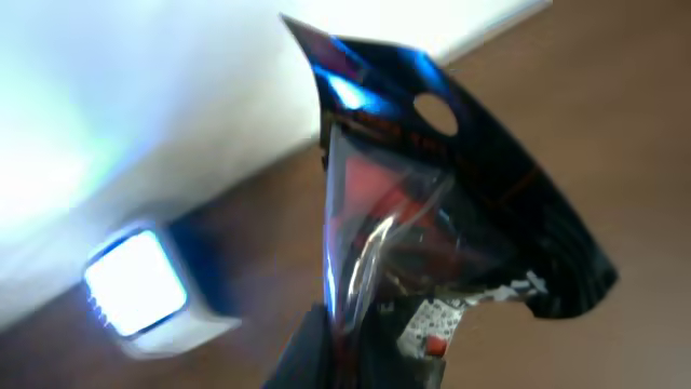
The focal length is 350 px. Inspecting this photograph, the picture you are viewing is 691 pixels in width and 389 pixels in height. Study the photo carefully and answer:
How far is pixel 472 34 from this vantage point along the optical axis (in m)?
0.289

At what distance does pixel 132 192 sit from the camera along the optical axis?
33.7 cm

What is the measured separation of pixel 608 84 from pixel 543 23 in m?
0.072

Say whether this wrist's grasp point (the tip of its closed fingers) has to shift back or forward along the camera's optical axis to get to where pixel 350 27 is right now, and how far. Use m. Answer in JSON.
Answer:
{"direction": "forward", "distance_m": 0.141}

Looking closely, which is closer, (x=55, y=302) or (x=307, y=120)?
(x=307, y=120)

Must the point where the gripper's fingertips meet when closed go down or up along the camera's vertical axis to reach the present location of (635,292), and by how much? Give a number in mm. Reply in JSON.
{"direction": "down", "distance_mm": 31}

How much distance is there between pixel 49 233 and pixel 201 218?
147 millimetres

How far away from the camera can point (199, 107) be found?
26.1 cm

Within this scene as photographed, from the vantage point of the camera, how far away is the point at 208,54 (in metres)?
0.218

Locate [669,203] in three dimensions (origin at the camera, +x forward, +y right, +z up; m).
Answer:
(0.232, 0.219, -0.007)

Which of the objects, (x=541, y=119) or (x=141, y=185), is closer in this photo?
(x=541, y=119)

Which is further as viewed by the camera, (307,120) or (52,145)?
(307,120)

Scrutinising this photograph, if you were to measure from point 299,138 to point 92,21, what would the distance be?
196mm

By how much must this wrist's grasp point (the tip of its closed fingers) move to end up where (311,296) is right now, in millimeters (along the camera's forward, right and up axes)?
(231, -29, -61)

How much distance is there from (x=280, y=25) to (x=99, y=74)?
0.363ft

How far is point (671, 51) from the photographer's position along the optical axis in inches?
9.71

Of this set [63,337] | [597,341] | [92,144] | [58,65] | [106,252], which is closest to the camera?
[58,65]

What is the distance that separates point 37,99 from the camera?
0.679ft

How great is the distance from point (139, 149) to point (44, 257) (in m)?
0.242

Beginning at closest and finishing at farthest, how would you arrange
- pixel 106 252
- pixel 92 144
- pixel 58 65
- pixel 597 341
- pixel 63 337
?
pixel 58 65, pixel 597 341, pixel 92 144, pixel 106 252, pixel 63 337

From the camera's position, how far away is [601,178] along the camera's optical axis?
249mm

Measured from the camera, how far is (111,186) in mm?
316

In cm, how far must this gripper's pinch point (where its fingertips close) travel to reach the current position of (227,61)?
19.5

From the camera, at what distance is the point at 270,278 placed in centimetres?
34.8

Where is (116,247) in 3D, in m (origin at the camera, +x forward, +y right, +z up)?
(0.319, -0.207, -0.050)

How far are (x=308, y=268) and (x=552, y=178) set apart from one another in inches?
8.63

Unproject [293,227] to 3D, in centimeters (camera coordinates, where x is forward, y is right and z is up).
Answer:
(34.7, -4.9, -3.4)
